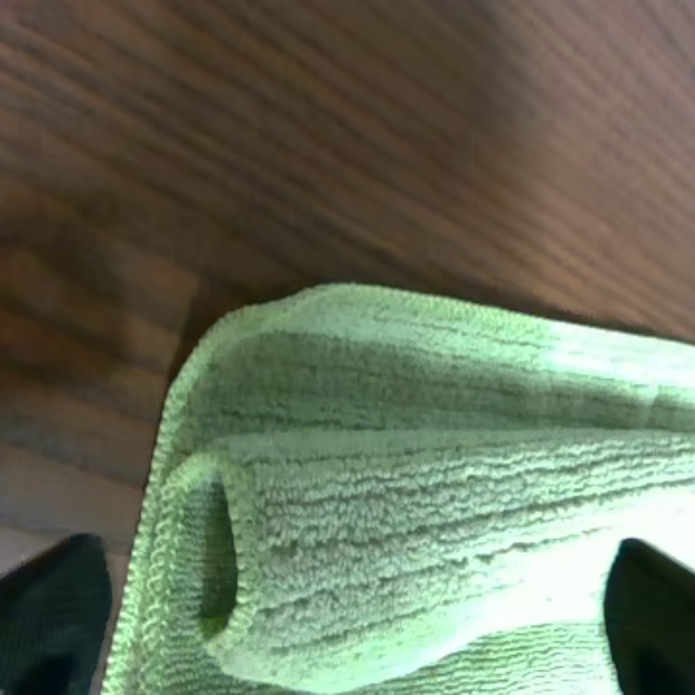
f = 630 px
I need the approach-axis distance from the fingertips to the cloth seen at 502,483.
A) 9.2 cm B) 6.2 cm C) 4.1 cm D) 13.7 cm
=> C)
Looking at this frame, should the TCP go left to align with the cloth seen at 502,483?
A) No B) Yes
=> A)
